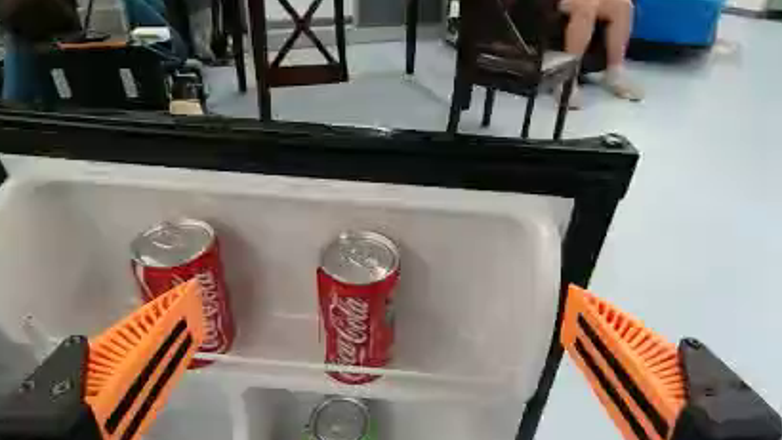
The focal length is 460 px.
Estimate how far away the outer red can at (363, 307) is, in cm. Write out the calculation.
Actual size ≈ 4.6 cm
Edges: (319, 307), (390, 307)
Apparent size = 390 − 319 = 71 px
Depth = focal length × actual size / apparent size = 460 × 4.6 / 71 = 29.8 cm
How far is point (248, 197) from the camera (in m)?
0.315
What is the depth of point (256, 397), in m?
0.365
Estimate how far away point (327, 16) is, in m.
3.455
